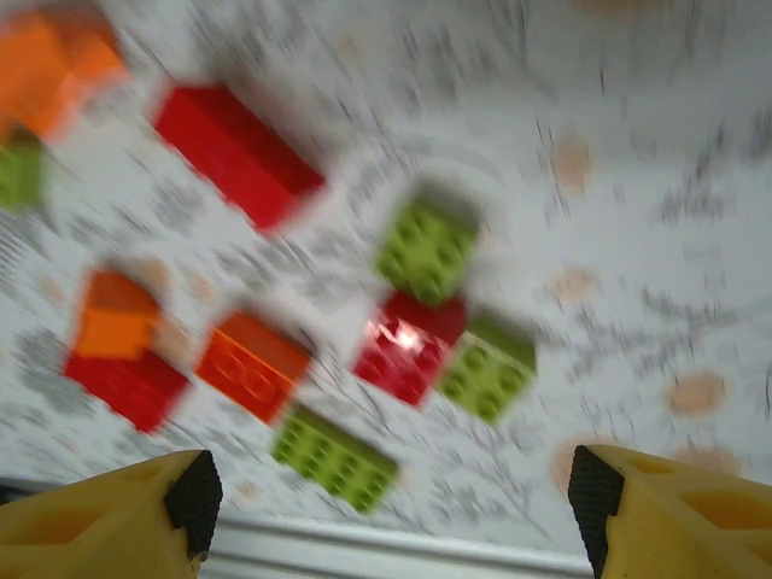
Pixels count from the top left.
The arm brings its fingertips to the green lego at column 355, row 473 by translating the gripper 2 centimeters left, 11 centimeters down and 10 centimeters forward.
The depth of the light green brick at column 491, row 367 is 19 centimeters.
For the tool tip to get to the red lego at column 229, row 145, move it 6 centimeters left, 5 centimeters up and 10 centimeters forward.
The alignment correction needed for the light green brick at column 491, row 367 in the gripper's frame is 4 centimeters right and 3 centimeters down.
